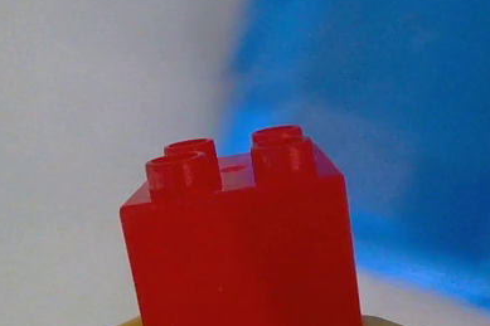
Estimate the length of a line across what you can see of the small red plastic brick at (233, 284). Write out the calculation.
True size ≈ 3.2 cm
Edges: (137, 298), (354, 268)
Size in the image = √((354 − 137)² + (298 − 268)²) = 219 px
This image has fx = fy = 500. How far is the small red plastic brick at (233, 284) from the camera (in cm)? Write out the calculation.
Distance = focal length × true size ÷ size in the image = 500 × 3.2 ÷ 219 = 7.3 cm
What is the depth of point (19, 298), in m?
0.201
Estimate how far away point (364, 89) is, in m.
0.226
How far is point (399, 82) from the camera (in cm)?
22.8
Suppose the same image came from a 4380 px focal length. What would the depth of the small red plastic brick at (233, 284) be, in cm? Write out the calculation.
Distance = focal length × true size ÷ size in the image = 4380 × 3.2 ÷ 219 = 64.0 cm
